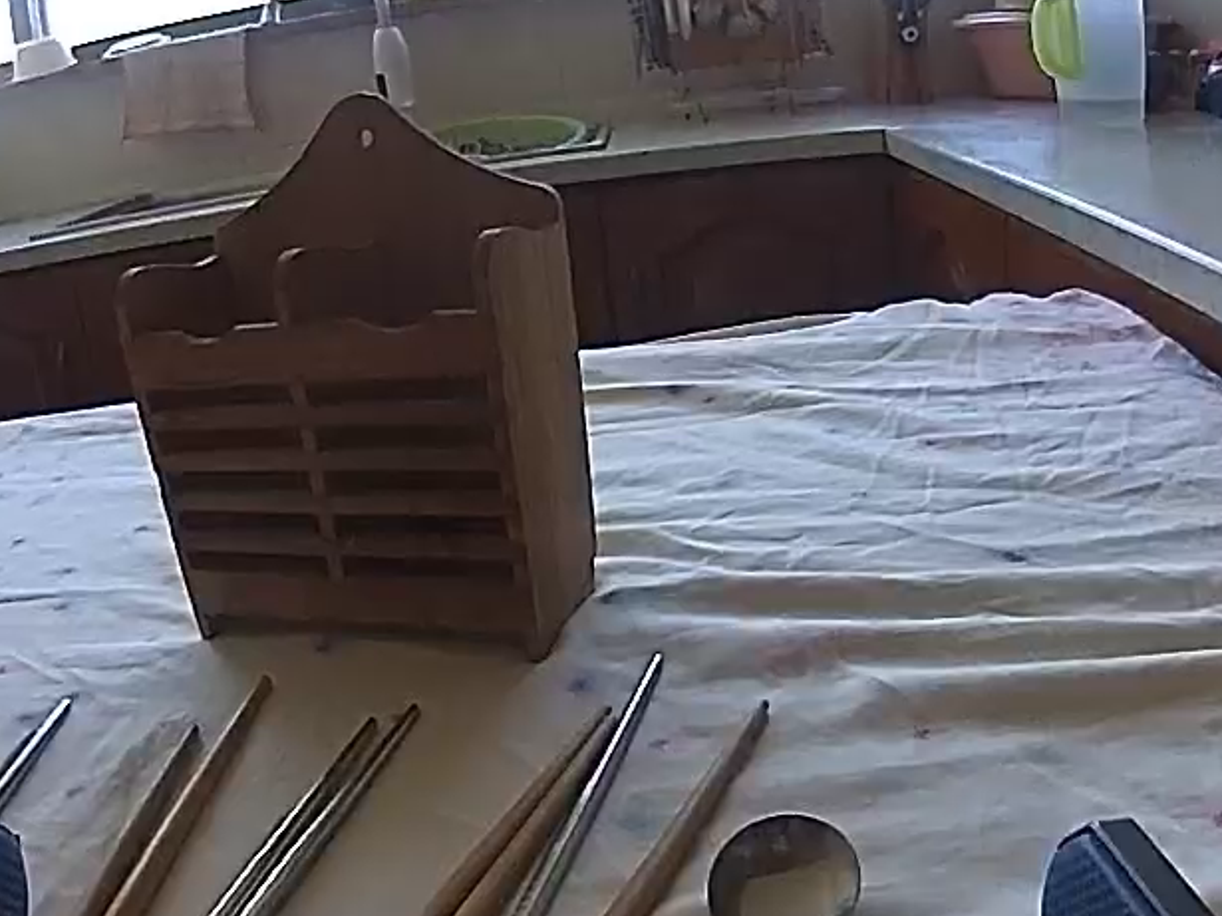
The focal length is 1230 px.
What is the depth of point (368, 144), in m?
0.43
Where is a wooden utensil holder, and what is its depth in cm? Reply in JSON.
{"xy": [362, 418], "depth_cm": 39.4}
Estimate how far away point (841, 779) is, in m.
0.31
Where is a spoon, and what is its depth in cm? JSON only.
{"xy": [781, 885], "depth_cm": 25.6}
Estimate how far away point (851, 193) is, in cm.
143.5
